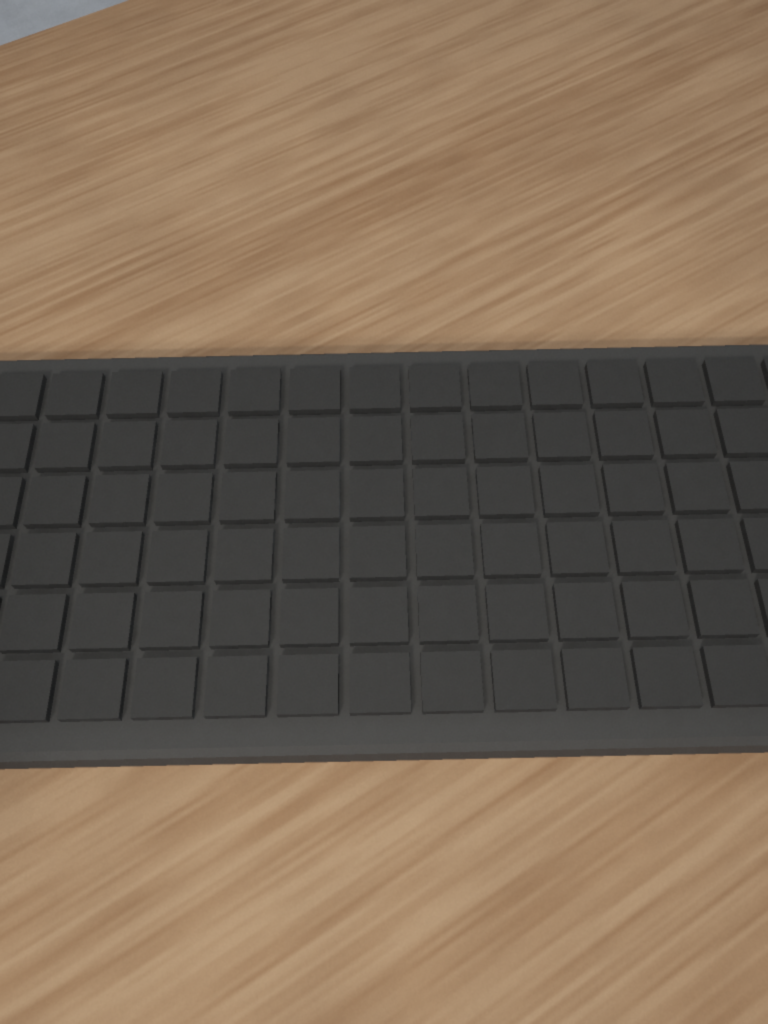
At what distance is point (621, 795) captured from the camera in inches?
8.78

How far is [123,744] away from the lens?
0.217 meters

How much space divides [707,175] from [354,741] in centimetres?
26.1

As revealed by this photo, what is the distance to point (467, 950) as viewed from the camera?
0.207 metres

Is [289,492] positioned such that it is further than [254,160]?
No

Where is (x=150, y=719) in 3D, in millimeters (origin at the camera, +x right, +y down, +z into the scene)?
(-61, 54, 219)

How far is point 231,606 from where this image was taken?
23.1 centimetres

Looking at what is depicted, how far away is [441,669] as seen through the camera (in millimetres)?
222

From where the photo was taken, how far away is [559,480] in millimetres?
248

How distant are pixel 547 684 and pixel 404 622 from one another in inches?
1.62

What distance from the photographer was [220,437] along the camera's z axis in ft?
0.851

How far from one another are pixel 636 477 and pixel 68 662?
0.169 metres

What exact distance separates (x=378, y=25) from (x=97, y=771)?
13.14 inches

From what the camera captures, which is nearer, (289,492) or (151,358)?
(289,492)

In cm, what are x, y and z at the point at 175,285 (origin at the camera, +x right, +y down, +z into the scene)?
(-7.6, -8.3, 30.6)

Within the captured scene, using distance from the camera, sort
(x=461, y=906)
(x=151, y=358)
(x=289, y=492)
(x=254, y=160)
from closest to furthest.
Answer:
(x=461, y=906), (x=289, y=492), (x=151, y=358), (x=254, y=160)

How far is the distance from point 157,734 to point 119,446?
0.292 feet

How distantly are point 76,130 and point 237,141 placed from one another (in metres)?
0.068

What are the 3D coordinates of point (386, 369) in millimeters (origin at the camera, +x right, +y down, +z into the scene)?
(1, -46, 267)

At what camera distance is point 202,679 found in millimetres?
224

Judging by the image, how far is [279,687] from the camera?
220mm

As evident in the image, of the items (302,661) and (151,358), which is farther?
(151,358)

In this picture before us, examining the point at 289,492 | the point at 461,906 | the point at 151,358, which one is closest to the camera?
the point at 461,906
